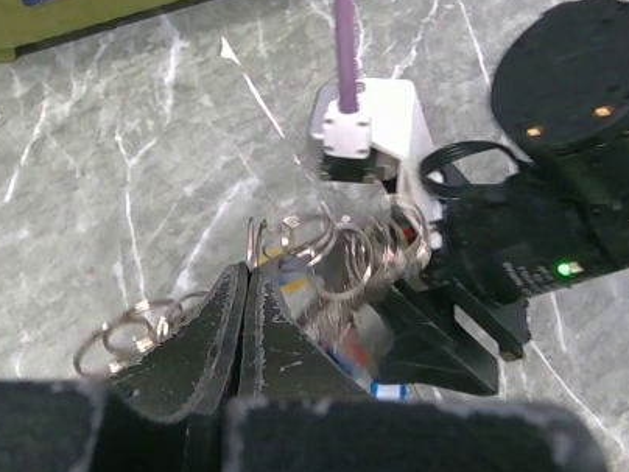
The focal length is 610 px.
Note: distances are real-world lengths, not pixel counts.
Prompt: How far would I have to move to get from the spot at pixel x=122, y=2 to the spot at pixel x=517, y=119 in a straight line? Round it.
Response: 0.32 m

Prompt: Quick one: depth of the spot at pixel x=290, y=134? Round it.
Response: 0.45 m

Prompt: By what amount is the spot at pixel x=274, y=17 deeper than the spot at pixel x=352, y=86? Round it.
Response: 0.23 m

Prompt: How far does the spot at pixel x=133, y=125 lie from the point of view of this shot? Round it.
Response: 0.43 m

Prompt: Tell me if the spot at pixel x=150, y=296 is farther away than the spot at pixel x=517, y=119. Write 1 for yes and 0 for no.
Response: 1

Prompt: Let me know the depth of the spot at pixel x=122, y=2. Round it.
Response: 0.42 m

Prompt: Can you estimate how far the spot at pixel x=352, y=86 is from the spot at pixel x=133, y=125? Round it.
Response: 0.22 m

